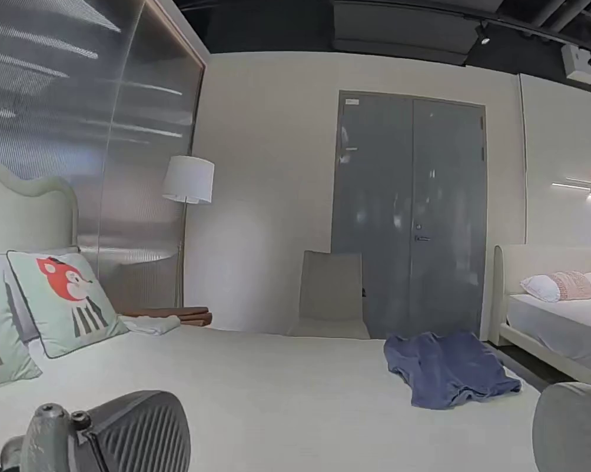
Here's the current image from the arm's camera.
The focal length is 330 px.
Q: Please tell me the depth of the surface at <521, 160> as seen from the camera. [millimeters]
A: 2688 millimeters, roughly.
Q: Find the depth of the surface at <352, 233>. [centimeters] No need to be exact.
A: Roughly 288 centimeters from the viewpoint.
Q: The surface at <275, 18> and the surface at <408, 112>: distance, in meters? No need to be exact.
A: Approximately 1.71 meters.
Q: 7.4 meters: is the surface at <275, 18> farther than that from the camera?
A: no
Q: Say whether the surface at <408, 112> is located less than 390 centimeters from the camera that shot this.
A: yes
